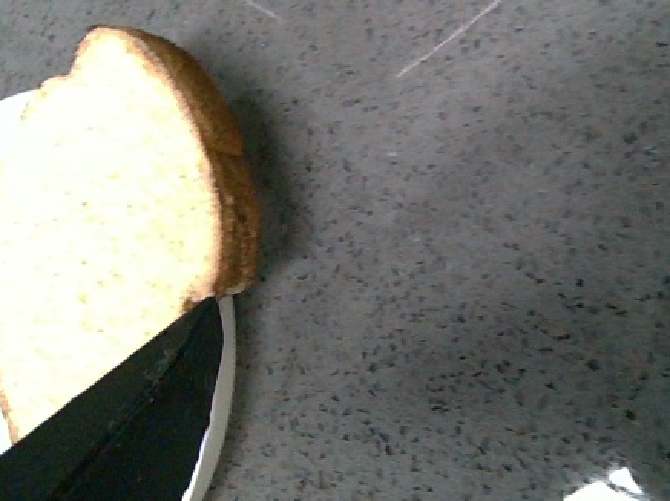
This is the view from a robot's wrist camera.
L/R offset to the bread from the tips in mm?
I'd say 93 mm left.

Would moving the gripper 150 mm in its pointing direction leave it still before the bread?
no

